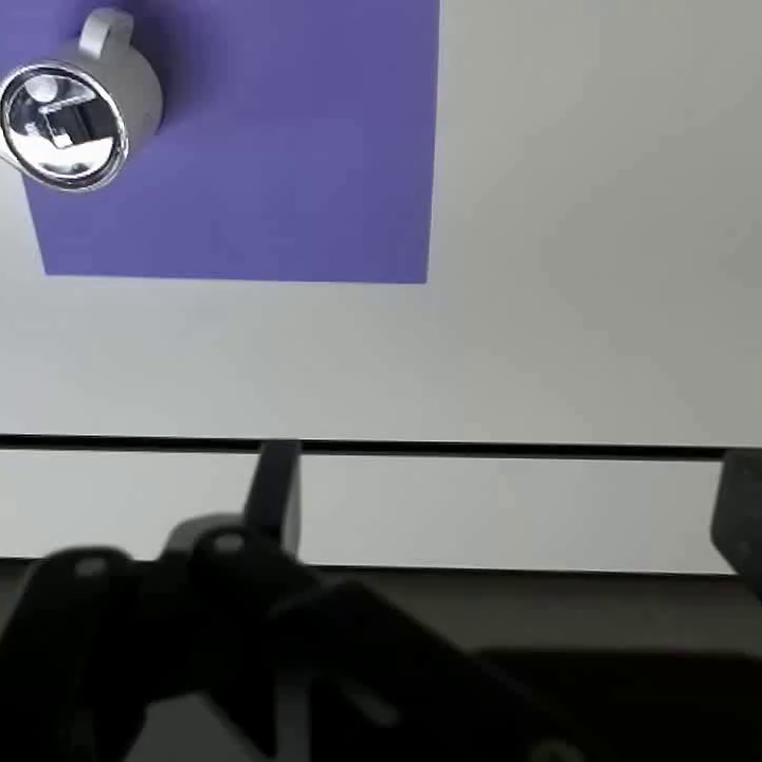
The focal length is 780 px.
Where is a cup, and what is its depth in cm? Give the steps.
Position in the image: (140, 96)
Opposite edges: (9, 164), (148, 62)
Apparent size = sqrt((148 - 9)^2 + (164 - 62)^2) = 172 px
Actual size: about 12.0 cm
Distance = focal length * actual size / apparent size = 780 * 12.0 / 172 = 54.4 cm
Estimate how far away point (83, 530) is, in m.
0.84
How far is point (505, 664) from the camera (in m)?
0.09
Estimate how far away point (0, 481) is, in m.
0.81
